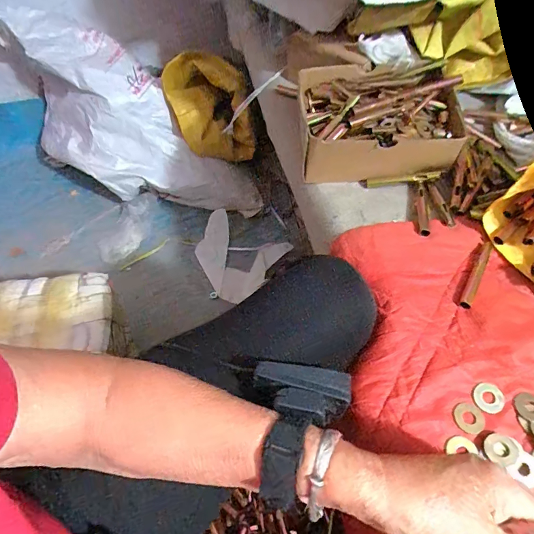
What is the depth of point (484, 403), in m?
0.325
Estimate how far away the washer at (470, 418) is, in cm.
31.9
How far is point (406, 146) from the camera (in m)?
0.450
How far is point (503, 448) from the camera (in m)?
0.301
